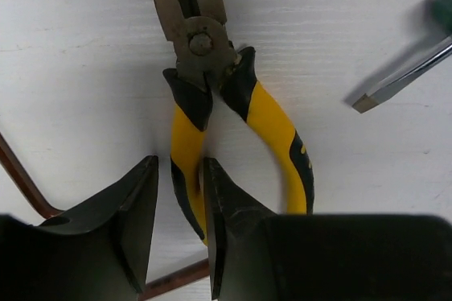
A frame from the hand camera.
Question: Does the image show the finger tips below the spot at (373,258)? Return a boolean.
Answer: False

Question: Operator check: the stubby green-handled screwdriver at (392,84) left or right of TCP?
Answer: Right

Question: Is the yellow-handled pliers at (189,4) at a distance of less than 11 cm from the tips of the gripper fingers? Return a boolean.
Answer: True

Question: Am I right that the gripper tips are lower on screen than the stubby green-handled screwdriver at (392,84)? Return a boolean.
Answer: True

